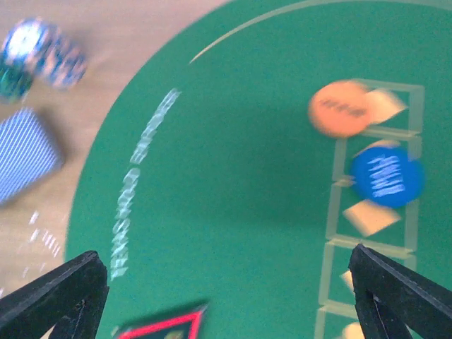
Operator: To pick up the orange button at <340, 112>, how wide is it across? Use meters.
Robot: 0.047 m.
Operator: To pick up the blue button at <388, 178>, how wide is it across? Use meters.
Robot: 0.051 m.
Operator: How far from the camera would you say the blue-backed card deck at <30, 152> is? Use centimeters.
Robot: 23.1 cm.
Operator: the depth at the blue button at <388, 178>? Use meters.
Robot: 0.204 m.
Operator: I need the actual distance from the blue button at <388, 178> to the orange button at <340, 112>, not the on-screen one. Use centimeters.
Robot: 6.4 cm.
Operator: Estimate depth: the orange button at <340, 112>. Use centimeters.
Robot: 22.6 cm.
